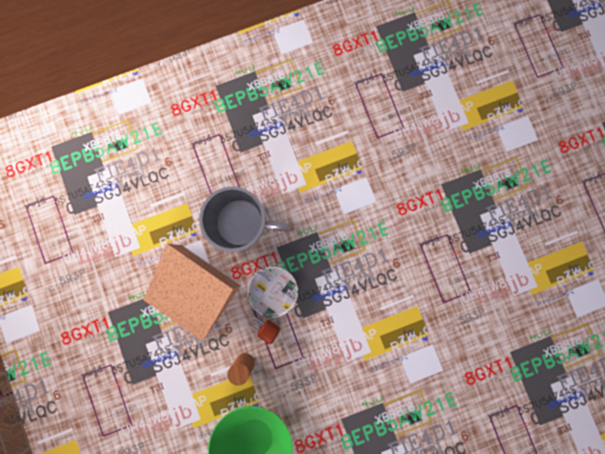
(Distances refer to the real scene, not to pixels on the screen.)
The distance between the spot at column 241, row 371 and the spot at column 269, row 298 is 11 centimeters.
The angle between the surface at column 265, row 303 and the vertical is 90°.
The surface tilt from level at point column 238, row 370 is 0°.
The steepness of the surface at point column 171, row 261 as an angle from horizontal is 36°.
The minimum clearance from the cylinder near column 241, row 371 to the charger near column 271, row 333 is 3 centimeters.
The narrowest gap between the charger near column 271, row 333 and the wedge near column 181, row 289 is 4 centimeters.
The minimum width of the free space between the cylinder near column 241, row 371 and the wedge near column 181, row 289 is 5 centimeters.
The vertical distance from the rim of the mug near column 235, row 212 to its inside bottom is 7 centimeters.
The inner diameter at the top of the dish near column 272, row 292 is 7 centimeters.
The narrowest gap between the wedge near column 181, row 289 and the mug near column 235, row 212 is 3 centimeters.
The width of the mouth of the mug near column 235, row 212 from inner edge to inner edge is 8 centimeters.
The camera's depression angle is 86°.
